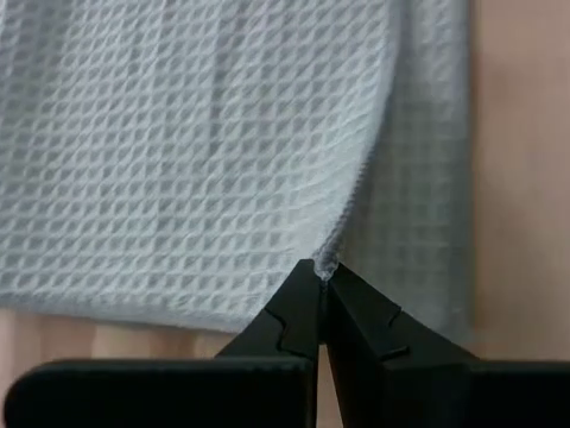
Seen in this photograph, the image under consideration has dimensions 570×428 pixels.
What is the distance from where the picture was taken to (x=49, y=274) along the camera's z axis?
0.147 meters

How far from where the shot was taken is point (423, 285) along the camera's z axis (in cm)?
12.6

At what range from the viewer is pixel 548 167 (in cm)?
13.0

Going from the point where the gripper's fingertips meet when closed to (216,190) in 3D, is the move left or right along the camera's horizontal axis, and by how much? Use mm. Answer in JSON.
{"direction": "left", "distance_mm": 35}

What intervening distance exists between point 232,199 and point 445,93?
0.086 m

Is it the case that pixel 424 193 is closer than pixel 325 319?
No

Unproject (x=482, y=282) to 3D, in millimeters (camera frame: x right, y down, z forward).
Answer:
(66, 23, 128)

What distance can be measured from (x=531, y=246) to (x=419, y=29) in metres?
0.088

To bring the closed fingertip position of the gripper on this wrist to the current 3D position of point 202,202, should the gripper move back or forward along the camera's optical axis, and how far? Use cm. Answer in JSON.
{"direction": "forward", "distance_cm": 3.4}

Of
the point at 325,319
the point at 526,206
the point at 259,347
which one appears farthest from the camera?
the point at 526,206

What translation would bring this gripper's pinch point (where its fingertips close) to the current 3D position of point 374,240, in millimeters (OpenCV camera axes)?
(21, -11, 22)

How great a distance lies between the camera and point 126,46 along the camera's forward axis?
0.163 m

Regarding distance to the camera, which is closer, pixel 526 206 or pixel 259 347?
pixel 259 347

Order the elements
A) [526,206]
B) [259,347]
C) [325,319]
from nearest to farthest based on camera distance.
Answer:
[259,347] < [325,319] < [526,206]

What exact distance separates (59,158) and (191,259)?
2.92 inches

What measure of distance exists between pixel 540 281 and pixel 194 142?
0.131 metres

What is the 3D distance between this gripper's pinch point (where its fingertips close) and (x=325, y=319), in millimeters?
22

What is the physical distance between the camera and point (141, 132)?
0.153m

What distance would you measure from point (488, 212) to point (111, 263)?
5.43 inches

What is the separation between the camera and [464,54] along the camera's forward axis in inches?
5.48

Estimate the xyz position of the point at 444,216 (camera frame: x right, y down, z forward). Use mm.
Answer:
(54, 1, 130)

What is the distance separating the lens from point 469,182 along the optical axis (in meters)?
0.132

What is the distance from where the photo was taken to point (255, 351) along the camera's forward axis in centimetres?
6.0

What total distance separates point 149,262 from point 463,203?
0.373 feet

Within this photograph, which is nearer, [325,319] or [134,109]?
[325,319]

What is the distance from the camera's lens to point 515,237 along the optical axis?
0.129 m

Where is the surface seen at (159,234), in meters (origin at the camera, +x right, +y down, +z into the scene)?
(-0.047, 0.008, 0.143)
